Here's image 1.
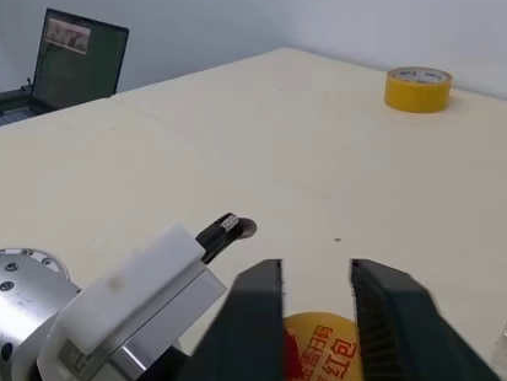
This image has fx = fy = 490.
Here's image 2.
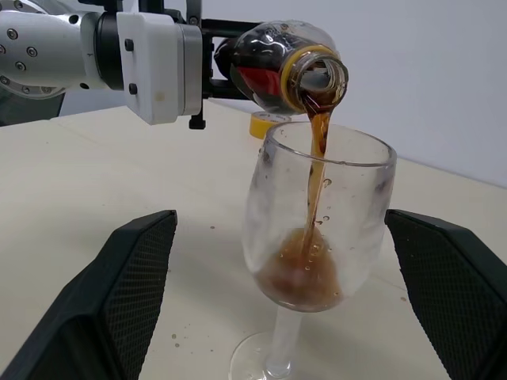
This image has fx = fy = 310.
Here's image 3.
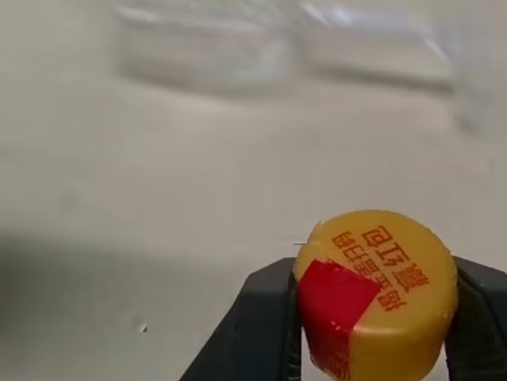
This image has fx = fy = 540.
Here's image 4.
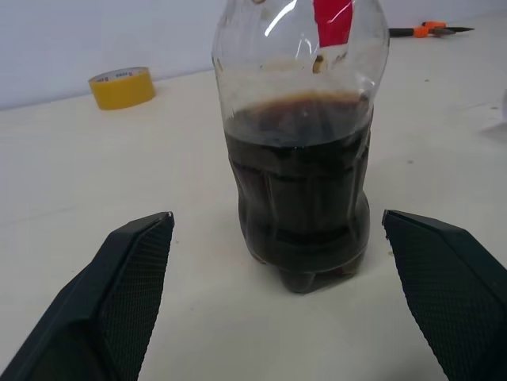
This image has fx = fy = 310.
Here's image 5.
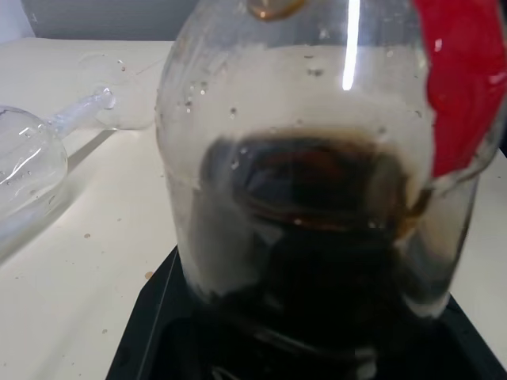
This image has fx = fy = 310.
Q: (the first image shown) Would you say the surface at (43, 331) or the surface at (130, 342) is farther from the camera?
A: surface at (43, 331)
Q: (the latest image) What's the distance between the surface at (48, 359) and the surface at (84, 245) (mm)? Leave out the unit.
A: 70
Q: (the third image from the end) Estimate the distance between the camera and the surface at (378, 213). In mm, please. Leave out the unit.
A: 94
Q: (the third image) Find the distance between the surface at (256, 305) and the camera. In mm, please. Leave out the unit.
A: 76
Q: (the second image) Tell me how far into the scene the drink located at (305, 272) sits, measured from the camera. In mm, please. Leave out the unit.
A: 153
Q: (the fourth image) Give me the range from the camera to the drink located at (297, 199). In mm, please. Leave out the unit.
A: 124
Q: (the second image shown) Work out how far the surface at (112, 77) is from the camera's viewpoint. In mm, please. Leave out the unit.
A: 190
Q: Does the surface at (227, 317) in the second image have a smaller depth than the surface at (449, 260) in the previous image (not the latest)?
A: Nope
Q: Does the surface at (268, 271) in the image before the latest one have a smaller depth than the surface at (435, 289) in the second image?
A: Nope
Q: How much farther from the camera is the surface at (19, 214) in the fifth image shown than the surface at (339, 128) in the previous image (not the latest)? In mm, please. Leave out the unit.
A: 92
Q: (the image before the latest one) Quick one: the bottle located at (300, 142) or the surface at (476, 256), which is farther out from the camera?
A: bottle located at (300, 142)
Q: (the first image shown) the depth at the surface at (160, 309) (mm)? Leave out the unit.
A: 133
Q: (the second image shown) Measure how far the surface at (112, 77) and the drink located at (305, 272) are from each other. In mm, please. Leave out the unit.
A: 159
